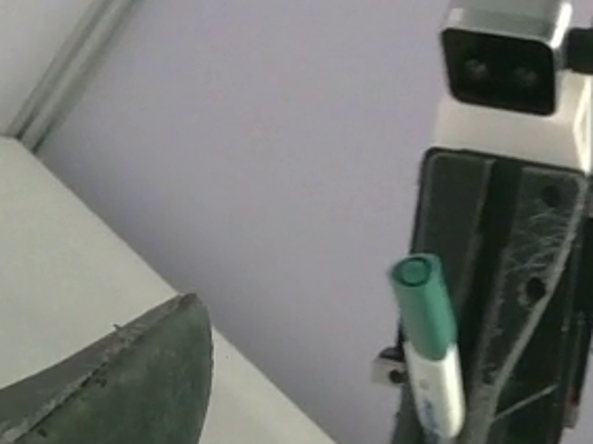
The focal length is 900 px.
1. If I'm looking through this camera, how far away is the point at x=306, y=269?
89.1 cm
2. Estimate the camera's range to the point at x=403, y=419.
26.9 cm
3. Which one is closer up, the point at x=110, y=327 or the point at x=449, y=65?
the point at x=449, y=65
4. Which one is less deep in the scene, the point at x=338, y=419 or the point at x=168, y=354?
the point at x=168, y=354
5. Not the pixel distance, the real one: how far is the point at x=110, y=327 from the point at x=338, y=419?
23.7 cm
6. Kindly provide the distance between the point at x=449, y=65 and the point at x=168, y=354.
20.5 cm
7. Give me the direct distance from the point at x=516, y=124 to the point at x=403, y=419.
11.6 cm
8. How far is the point at x=516, y=124 from me, looking through this camera?
31.7 cm
